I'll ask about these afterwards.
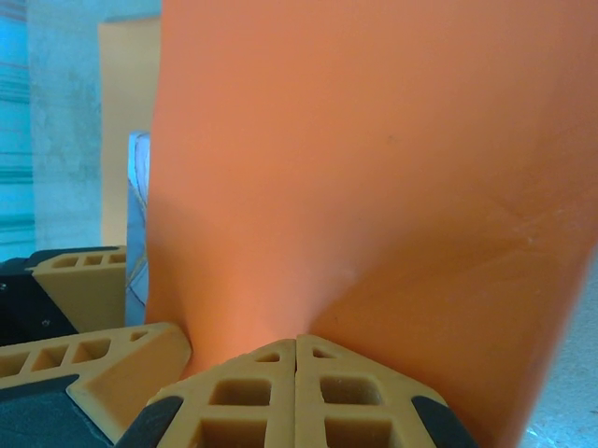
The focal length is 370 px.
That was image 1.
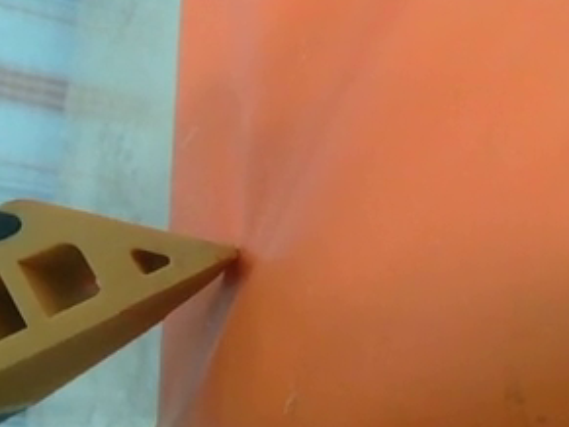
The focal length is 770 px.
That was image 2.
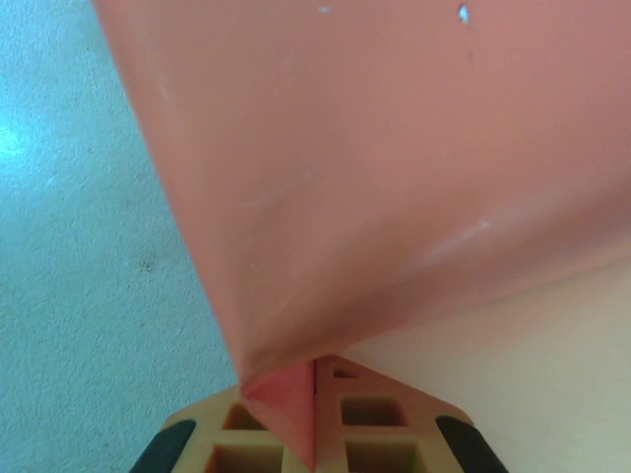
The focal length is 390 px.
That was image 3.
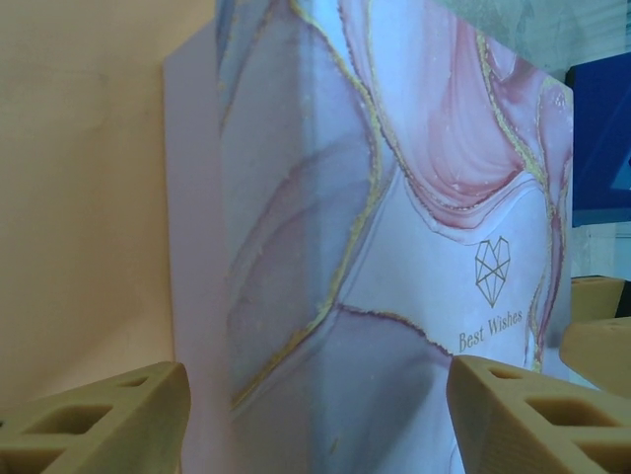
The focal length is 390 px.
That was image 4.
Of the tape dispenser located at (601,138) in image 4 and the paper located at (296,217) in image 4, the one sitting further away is the tape dispenser.
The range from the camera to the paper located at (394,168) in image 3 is 10.7 cm.
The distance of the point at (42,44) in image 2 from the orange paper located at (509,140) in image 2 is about 73.6 cm.
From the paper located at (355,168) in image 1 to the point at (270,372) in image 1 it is 4.7 cm.
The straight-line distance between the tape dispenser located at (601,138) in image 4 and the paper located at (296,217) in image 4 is 39.1 cm.
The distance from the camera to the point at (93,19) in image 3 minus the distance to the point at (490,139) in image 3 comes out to 2.1 cm.
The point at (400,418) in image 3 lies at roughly 6.7 cm from the camera.
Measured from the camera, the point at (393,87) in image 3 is 11.3 cm away.
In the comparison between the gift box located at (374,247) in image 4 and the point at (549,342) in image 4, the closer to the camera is the gift box located at (374,247) in image 4.
